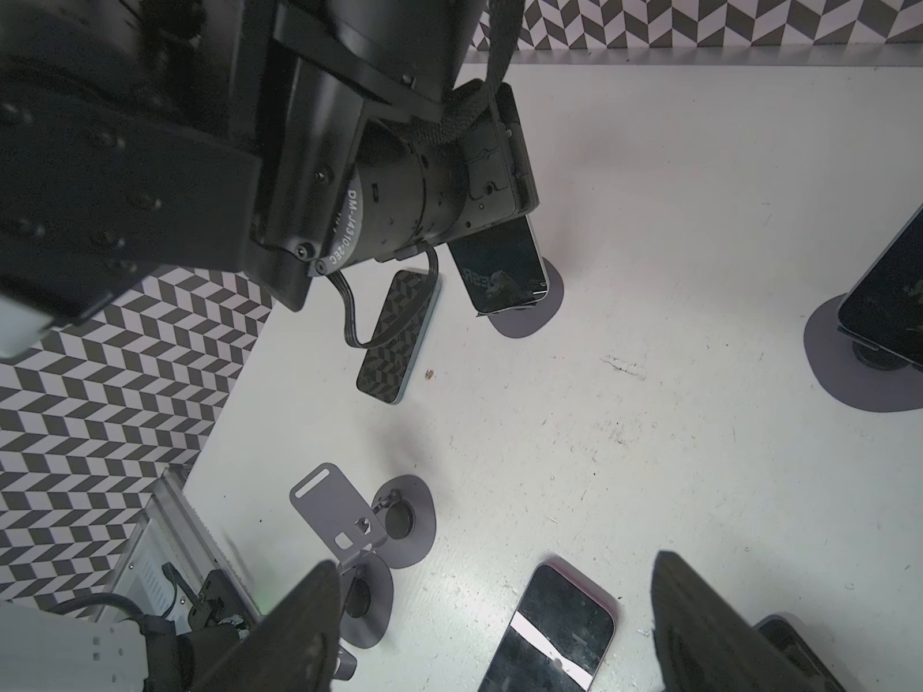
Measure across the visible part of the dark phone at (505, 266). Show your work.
True size ≈ 7.0 cm
Edges: (464, 282), (540, 254)
Size in pixels = √((540 - 464)² + (282 - 254)²) = 81 px
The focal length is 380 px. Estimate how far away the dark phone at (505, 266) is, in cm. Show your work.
Distance = focal length · true size / size in pixels = 380 · 7.0 / 81 = 32.8 cm
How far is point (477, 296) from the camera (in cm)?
34.2
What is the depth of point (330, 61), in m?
0.110
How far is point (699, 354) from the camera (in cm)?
31.4
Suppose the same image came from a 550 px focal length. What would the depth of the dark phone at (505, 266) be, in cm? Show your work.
Distance = focal length · true size / size in pixels = 550 · 7.0 / 81 = 47.5 cm
